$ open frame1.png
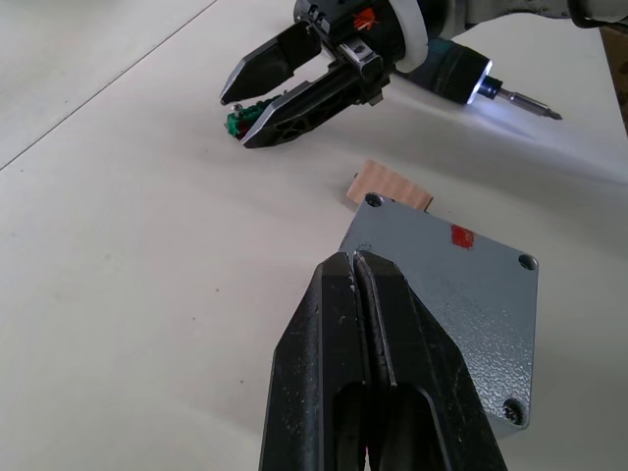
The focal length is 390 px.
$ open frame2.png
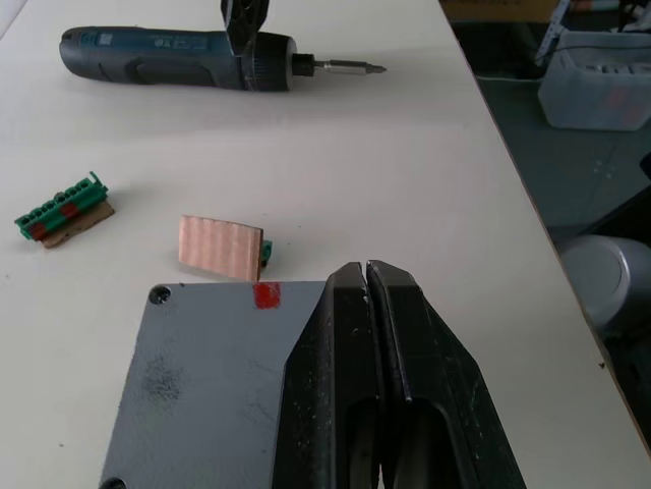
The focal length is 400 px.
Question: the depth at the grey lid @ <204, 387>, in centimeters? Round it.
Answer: About 12 centimetres.

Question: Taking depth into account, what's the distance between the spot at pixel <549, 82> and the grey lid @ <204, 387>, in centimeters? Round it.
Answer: ~148 centimetres

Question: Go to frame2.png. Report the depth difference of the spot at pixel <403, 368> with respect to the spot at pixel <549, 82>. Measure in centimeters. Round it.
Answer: I'd say -121 centimetres.

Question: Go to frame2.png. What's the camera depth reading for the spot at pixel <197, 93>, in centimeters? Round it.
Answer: Estimated at 30 centimetres.

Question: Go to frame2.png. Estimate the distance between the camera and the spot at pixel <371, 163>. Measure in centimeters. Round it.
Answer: Around 26 centimetres.

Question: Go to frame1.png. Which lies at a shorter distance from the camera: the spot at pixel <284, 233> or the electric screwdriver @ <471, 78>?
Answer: That would be the spot at pixel <284, 233>.

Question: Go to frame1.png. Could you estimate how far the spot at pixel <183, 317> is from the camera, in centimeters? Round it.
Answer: I'd say 18 centimetres.

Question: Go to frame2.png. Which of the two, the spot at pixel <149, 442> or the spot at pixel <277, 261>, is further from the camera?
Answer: Looks like the spot at pixel <277, 261>.

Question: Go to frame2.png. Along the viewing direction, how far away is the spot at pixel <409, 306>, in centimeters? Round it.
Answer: Close to 7 centimetres.

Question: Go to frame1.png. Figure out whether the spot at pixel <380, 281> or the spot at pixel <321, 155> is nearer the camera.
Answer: The spot at pixel <380, 281>, by the look of it.

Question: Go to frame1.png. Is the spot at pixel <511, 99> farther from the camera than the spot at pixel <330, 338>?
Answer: Yes.

